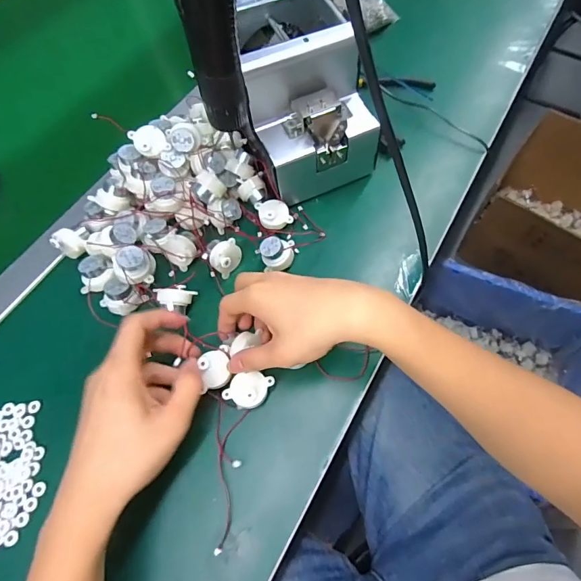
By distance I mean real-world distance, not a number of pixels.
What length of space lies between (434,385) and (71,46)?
79.5cm

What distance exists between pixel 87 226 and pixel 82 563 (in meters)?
0.30

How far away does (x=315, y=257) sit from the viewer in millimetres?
445

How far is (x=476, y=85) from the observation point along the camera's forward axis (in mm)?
748

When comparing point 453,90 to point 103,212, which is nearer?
point 103,212

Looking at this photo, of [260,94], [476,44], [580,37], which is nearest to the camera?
[260,94]

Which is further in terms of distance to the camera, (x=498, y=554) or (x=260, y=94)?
(x=498, y=554)

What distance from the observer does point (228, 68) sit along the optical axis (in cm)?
29.0

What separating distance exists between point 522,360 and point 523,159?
0.66 m

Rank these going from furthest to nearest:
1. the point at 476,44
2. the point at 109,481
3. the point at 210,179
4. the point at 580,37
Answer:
the point at 580,37 > the point at 476,44 > the point at 210,179 > the point at 109,481

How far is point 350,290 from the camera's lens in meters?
0.31

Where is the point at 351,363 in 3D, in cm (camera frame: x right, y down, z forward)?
(6.1, 7.0, 39.1)

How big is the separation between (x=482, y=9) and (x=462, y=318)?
72.0 cm

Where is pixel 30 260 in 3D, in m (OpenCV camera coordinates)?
(-0.273, -0.035, 0.454)

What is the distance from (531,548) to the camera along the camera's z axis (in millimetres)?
460

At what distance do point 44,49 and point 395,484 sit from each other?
0.87m

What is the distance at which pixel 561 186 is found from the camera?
114.5 centimetres

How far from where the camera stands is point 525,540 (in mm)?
460

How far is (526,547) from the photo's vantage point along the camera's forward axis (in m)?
0.46

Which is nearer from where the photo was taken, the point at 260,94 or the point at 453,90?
the point at 260,94

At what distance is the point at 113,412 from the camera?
0.988 feet

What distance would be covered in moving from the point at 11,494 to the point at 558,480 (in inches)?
17.07

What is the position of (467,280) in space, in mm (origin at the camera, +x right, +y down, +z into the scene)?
(419, -26, 903)
